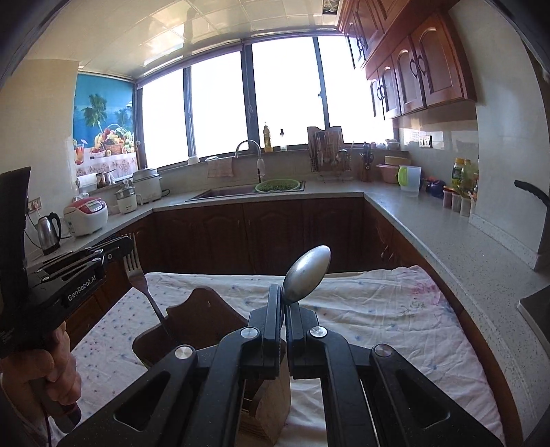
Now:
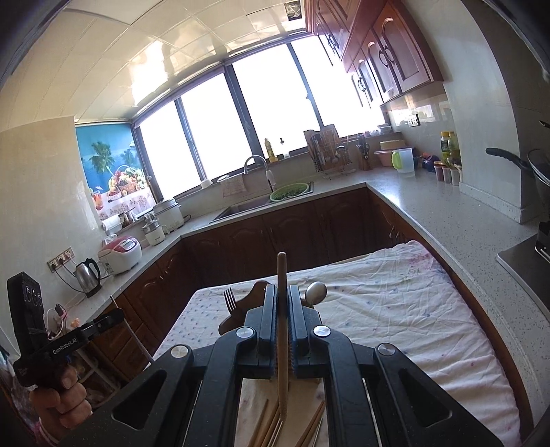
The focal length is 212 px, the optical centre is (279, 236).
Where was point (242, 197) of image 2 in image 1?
[226, 182]
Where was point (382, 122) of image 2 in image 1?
[391, 137]
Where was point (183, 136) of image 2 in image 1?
[182, 107]
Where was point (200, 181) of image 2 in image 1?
[188, 157]
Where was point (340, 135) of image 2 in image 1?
[345, 140]
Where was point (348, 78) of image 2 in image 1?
[367, 85]
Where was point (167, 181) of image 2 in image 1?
[154, 150]
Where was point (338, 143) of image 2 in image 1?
[341, 146]
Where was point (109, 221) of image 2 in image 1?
[85, 178]
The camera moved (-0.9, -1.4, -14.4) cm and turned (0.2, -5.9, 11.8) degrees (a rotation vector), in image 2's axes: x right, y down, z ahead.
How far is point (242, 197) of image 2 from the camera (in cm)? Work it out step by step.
Match in image 1: (226, 182)
Lens distortion: small
With the camera's turn undone = (226, 182) rotated by (-0.2, 5.9, -11.8) degrees = (239, 193)
Disparity in y = 193 − 197 = -4 px, too small to triangulate
Estimated depth ≈ 192.0 cm
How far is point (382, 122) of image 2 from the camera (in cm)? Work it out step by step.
Match in image 1: (391, 137)
Lens distortion: too large to triangulate
Estimated depth ≈ 160.2 cm
